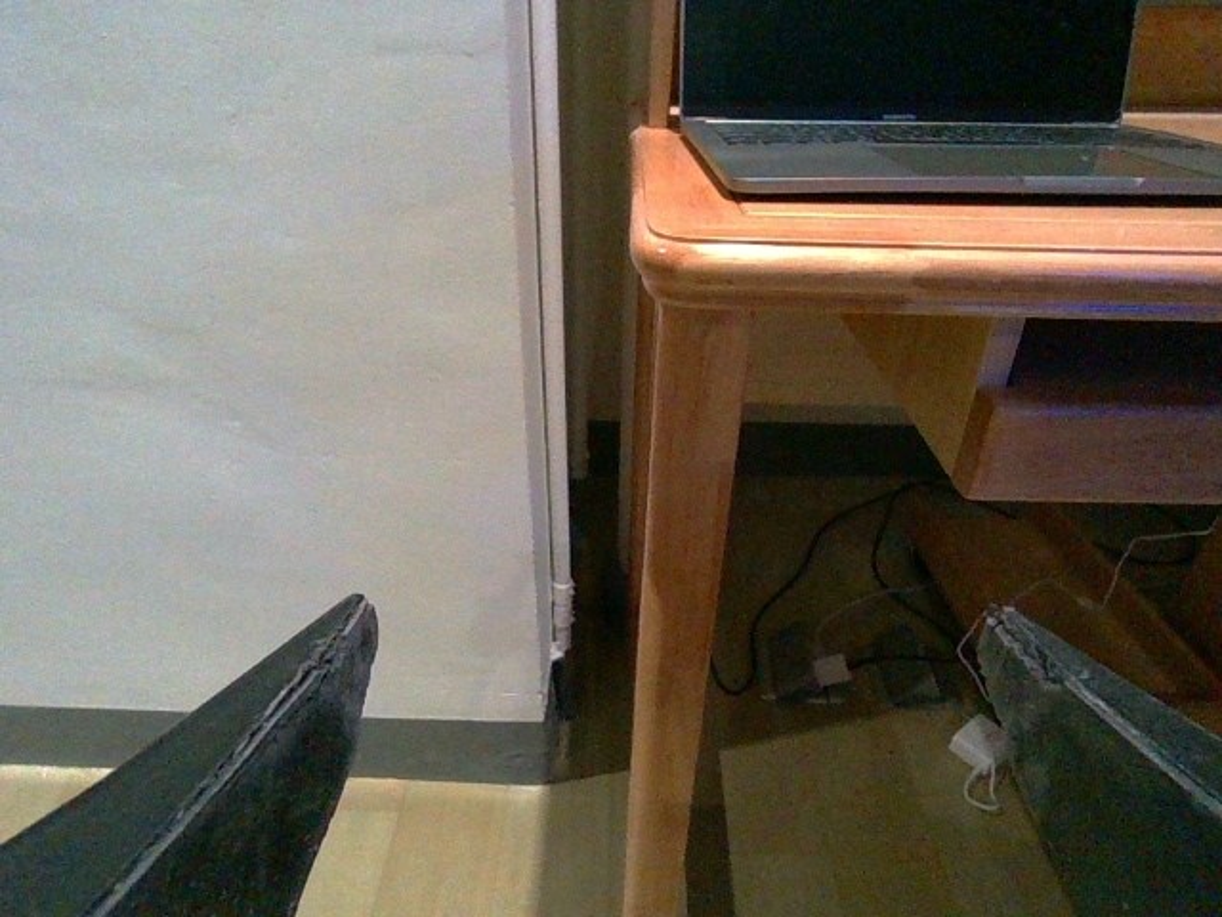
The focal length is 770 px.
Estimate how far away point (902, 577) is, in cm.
130.6
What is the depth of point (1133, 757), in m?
0.075
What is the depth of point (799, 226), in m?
0.305
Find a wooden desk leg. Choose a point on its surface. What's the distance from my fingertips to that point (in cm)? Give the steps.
Where the fingertips would meet: at (677, 630), depth ≈ 10.2 cm
Wooden desk leg: at (697, 344), depth ≈ 31.7 cm
Ahead = object depth - fingertip depth = 31.7 - 10.2 = 21.5 cm
Right of the fingertips ≈ 2.8 cm
Down from the fingertips ≈ -7.3 cm
Straight-line distance = √(ahead² + right² + down²) = √(21.5² + 2.8² + (-7.3)²) = 22.9 cm
